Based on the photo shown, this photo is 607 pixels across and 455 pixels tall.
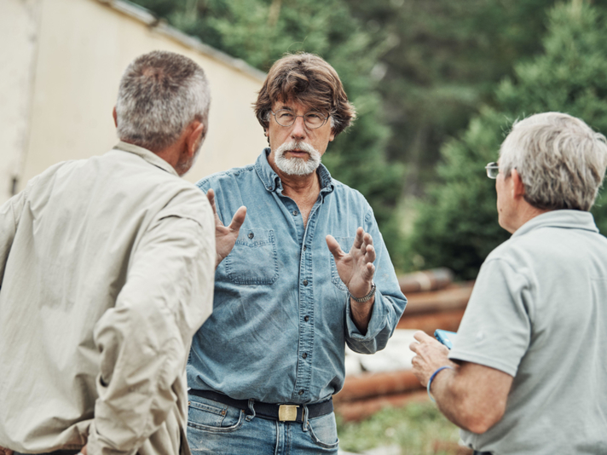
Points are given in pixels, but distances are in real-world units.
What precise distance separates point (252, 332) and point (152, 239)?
0.76 metres

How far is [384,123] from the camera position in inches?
943

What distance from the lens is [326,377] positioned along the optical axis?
236cm

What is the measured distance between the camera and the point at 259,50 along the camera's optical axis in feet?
38.0

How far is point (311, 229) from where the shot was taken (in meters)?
2.48

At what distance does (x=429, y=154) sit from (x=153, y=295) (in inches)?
1028

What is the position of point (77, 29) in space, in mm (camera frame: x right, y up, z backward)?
(-2176, 1906, -5793)

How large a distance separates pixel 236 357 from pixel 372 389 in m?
4.74

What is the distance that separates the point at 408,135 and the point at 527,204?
25.1m

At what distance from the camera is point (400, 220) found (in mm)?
14094

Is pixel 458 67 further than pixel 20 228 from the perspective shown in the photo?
Yes

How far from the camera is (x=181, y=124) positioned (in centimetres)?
183

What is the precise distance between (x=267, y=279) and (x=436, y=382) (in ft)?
2.57

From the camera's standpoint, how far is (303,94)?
257cm

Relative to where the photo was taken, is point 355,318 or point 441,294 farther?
point 441,294

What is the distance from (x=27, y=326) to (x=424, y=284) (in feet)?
26.6

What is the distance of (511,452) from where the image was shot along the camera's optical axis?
1766 millimetres

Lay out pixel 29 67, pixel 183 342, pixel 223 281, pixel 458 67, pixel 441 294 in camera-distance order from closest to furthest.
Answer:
pixel 183 342 < pixel 223 281 < pixel 29 67 < pixel 441 294 < pixel 458 67

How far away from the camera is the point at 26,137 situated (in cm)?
542

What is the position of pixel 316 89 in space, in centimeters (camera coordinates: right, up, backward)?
(6, 59, -258)

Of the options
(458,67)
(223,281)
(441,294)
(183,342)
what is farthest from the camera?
(458,67)

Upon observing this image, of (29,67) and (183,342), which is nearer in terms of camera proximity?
(183,342)

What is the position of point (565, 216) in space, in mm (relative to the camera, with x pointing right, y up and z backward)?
(797, 32, -1831)
